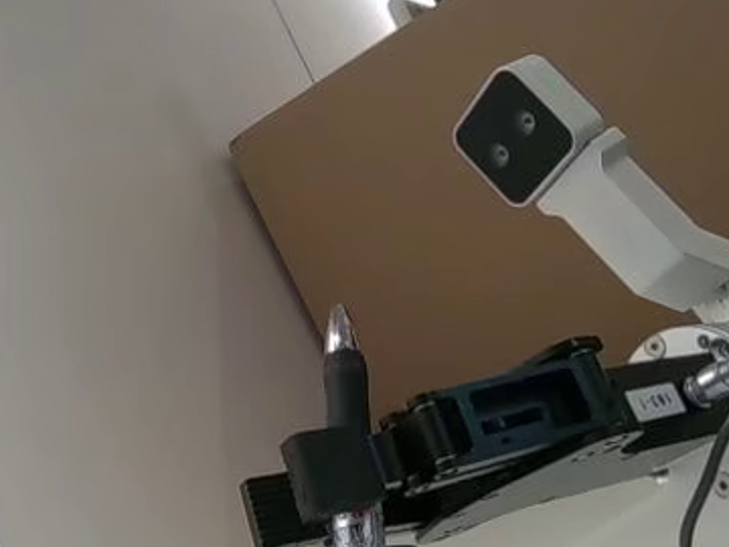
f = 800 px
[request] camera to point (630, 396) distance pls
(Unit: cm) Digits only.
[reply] 22.2
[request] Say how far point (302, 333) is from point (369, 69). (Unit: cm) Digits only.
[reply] 34.7
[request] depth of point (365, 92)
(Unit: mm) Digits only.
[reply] 956
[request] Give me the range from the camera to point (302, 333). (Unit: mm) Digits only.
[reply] 1057
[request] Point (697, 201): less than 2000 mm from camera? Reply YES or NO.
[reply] YES.
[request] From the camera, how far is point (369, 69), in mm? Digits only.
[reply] 949
